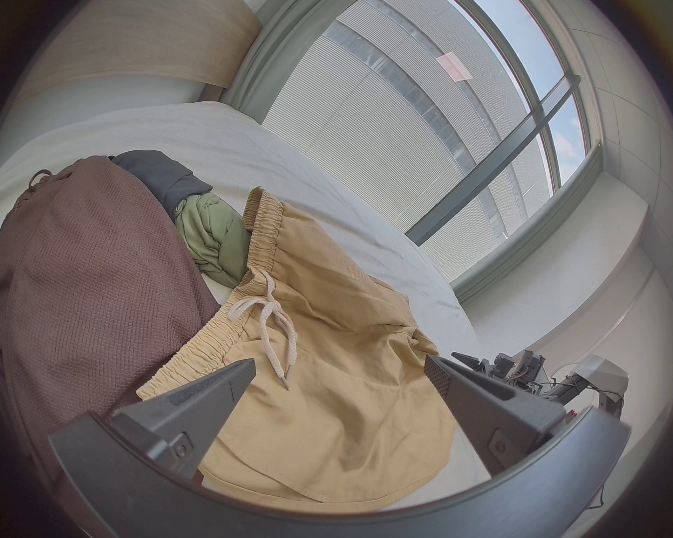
- Depth difference? the spot at pixel 480,188 vs. the spot at pixel 218,235.
- Subtracting the depth of the spot at pixel 218,235 from that of the spot at pixel 480,188 gives 859 millimeters.
- Depth difference? the spot at pixel 475,329 vs. the spot at pixel 217,233.
- Subtracting the depth of the spot at pixel 217,233 from that of the spot at pixel 475,329 gives 1387 millimeters.
- Depth difference? the spot at pixel 450,253 vs. the spot at pixel 446,207.
- Subtracting the depth of the spot at pixel 446,207 from that of the spot at pixel 450,253 gives 255 millimeters.
- distance camera the spot at pixel 396,426
- The camera sees the spot at pixel 396,426 at a depth of 205 millimeters.
- How distant is the spot at pixel 218,235 from the spot at pixel 480,188?
- The segment joining the spot at pixel 480,188 and the spot at pixel 218,235 has a length of 1565 millimeters.
